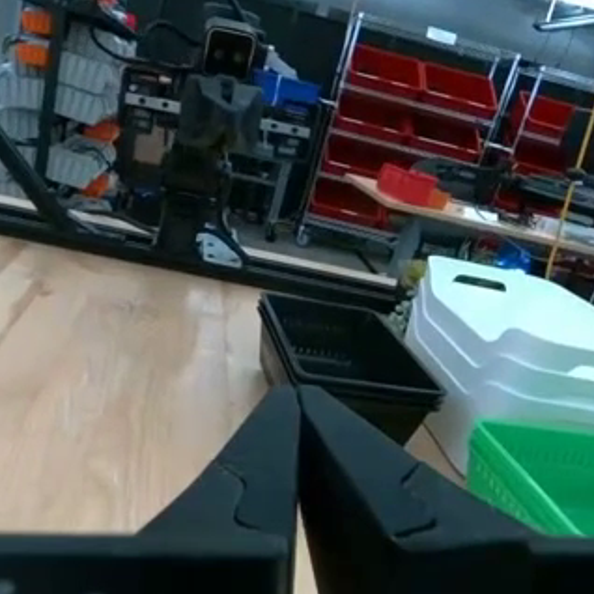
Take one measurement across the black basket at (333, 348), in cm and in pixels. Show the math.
Real size ≈ 14.9 cm
Edges: (261, 319), (439, 402)
Size in pixels = √((439 - 261)² + (402 - 319)²) = 196 px
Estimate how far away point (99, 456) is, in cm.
36.6
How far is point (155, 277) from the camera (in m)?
0.69
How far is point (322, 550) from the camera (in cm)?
8.4
